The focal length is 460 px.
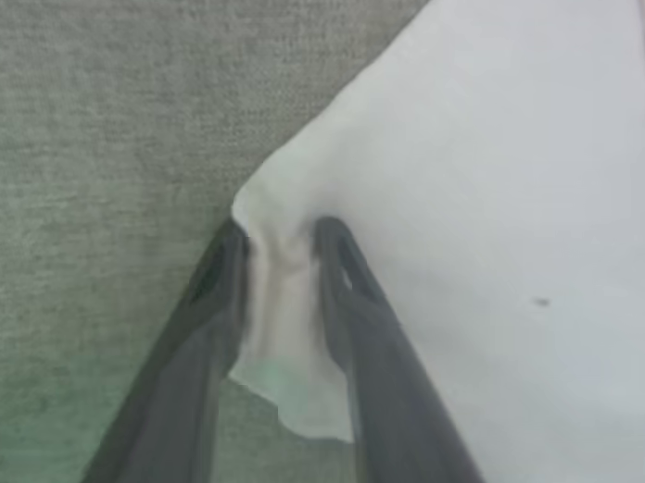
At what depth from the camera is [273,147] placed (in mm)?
88

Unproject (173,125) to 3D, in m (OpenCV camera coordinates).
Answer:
(-0.028, -0.022, 0.083)

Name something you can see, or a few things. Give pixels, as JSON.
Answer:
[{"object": "white sleeve", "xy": [549, 205]}]

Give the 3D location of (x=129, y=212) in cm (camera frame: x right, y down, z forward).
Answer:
(-3.7, -0.6, 8.5)

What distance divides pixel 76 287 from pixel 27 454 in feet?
0.126

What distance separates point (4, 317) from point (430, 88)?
9.5 cm

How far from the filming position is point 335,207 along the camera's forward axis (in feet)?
0.308

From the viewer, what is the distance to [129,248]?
0.086 metres

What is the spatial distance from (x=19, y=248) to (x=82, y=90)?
3.2cm

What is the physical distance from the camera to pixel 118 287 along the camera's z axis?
0.288 ft

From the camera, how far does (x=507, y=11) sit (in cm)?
9.3

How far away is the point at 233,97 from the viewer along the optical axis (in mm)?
84

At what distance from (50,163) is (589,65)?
0.113m

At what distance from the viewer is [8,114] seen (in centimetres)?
7.6

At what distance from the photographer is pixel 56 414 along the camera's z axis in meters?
0.092
